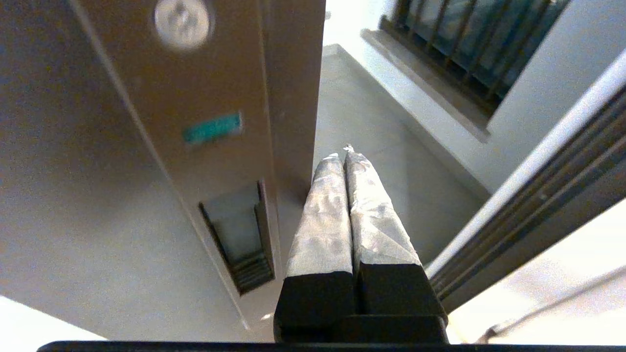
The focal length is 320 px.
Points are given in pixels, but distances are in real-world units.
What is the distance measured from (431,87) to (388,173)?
0.425 metres

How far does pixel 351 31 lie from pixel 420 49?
0.469 meters

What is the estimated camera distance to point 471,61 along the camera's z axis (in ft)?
4.436

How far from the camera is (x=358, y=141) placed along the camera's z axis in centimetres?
154.3

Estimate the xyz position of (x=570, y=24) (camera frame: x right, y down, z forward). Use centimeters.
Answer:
(73.7, -45.1, 88.9)

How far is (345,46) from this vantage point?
187.6 centimetres

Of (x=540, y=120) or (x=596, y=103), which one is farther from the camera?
(x=540, y=120)

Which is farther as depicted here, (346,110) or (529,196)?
(346,110)

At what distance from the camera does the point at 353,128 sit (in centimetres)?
159.0

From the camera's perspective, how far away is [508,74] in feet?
4.009

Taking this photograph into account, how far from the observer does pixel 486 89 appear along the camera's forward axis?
1.319 meters

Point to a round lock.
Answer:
(182, 22)

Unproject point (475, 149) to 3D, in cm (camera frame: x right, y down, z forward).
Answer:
(68.6, -13.6, 132.5)

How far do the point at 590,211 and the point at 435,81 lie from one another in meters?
1.008

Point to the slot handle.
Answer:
(239, 234)

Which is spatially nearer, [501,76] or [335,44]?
[501,76]

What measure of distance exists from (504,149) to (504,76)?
0.981 feet

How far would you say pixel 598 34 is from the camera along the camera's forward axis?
84.8 centimetres

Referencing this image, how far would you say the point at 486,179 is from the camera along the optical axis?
4.380 ft
